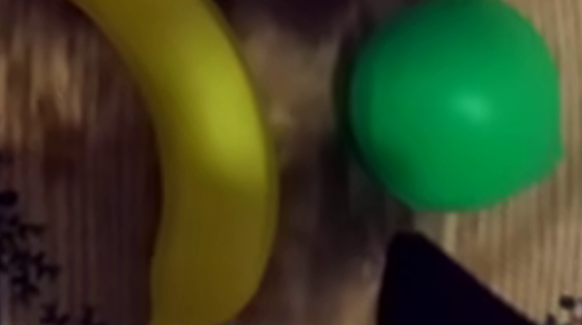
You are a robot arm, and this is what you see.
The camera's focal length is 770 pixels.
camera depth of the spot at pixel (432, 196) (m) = 0.210
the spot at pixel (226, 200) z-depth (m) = 0.200
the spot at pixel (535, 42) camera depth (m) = 0.200
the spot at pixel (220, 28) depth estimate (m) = 0.202
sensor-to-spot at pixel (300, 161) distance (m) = 0.242
